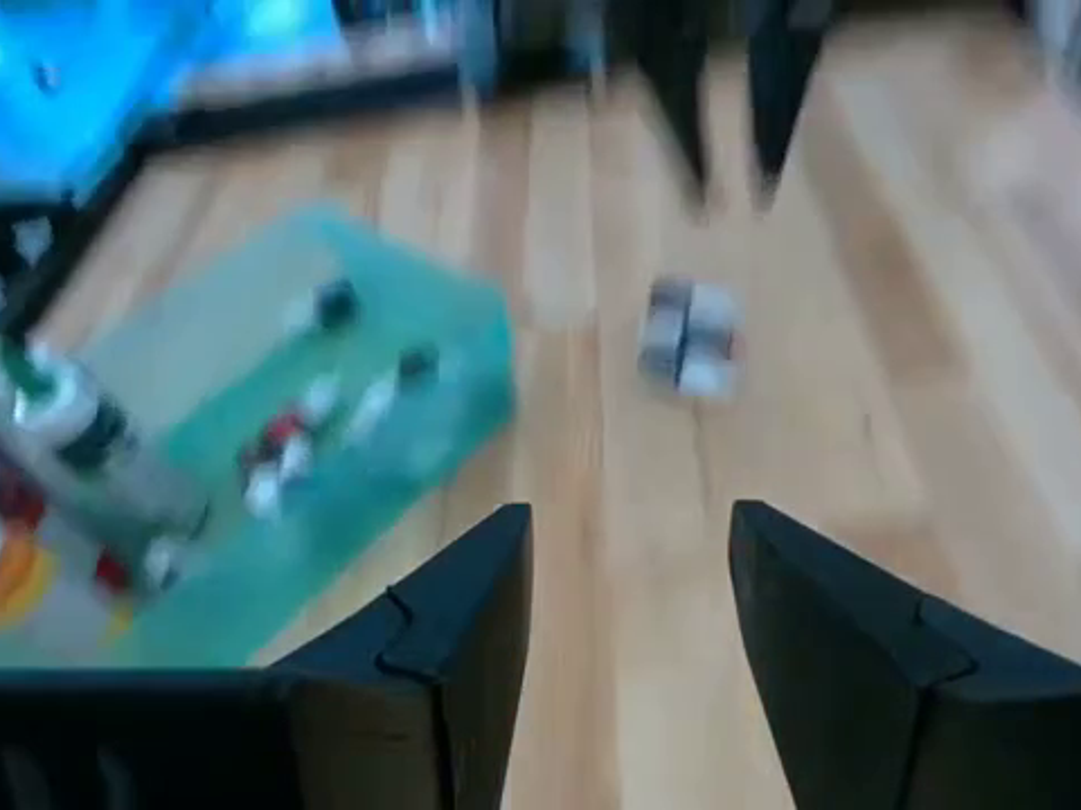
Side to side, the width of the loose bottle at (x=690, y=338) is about 4.6cm.
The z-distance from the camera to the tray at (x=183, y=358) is 41.3cm.
